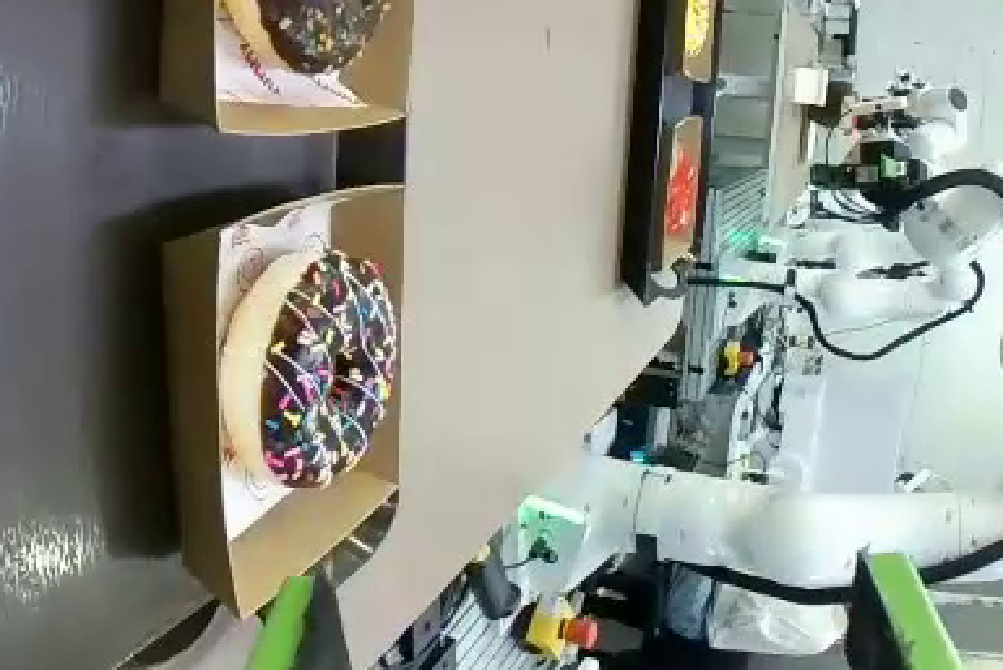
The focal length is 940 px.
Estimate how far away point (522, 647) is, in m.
1.224
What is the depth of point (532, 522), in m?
1.123
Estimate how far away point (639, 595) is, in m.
3.351
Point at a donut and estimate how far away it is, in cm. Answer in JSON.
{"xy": [308, 353], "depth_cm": 33.4}
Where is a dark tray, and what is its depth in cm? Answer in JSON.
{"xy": [663, 95], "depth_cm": 85.0}
